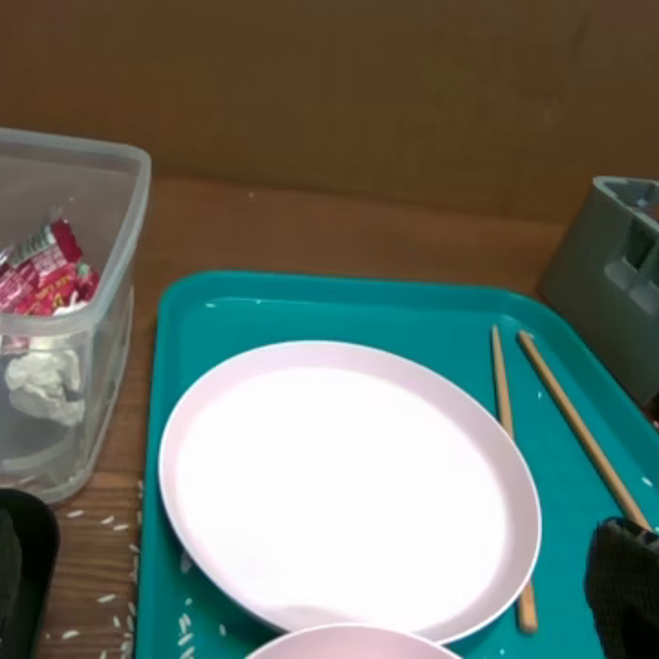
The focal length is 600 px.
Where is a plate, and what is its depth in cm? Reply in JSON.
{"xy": [350, 500], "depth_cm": 29.7}
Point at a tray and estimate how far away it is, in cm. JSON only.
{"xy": [233, 312], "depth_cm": 41.5}
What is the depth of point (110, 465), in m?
0.296
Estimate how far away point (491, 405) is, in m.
0.382
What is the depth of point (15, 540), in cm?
9.5
